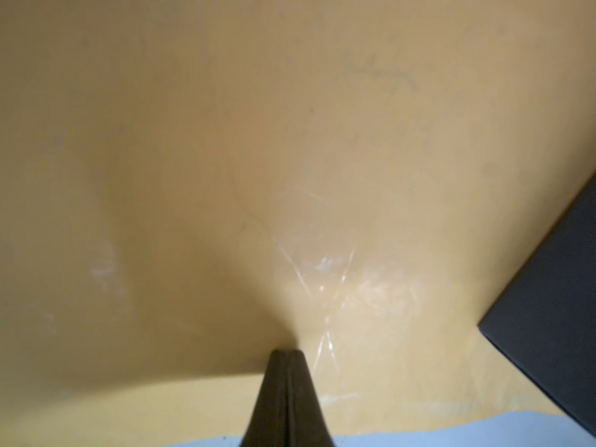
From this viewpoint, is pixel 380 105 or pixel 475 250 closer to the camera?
pixel 380 105

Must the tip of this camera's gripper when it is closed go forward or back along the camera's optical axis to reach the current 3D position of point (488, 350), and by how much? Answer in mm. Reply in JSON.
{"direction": "forward", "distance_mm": 36}

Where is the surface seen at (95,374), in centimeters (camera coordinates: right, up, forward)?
(-6.7, -4.6, 7.9)

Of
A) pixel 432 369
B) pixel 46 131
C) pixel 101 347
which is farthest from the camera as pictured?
pixel 432 369

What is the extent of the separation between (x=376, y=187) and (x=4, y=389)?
12.8cm

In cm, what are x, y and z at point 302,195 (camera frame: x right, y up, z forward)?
(0.1, 0.7, 7.2)

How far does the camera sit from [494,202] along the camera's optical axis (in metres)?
0.089

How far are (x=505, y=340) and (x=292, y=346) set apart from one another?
92 millimetres

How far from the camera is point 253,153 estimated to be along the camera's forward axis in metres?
0.064

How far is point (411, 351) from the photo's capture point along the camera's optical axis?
11.4 centimetres

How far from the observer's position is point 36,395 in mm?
77

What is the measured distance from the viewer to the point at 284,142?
65 millimetres

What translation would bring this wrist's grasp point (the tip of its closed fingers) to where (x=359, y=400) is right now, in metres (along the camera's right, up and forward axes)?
(0.034, -0.027, 0.025)

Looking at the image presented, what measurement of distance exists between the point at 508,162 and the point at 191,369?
0.125 metres

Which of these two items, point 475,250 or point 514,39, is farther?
point 475,250

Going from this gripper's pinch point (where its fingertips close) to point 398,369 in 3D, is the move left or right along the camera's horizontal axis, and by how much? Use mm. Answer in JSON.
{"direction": "right", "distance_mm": 51}

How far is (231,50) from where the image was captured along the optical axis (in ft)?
0.180

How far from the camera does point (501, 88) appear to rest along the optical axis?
0.237ft

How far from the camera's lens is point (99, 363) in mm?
78

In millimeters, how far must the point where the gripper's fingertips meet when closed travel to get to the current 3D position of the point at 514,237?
100

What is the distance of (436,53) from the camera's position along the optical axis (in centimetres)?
6.4

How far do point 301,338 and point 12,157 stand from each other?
3.72 inches

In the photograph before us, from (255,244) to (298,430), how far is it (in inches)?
1.78

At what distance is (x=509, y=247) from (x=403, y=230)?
5.2 centimetres

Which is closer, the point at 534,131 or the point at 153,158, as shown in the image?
the point at 153,158

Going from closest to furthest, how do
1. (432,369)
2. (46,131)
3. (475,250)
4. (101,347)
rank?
(46,131) < (101,347) < (475,250) < (432,369)

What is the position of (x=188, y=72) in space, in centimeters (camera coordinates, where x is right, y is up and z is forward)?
(-2.5, 3.2, 5.5)
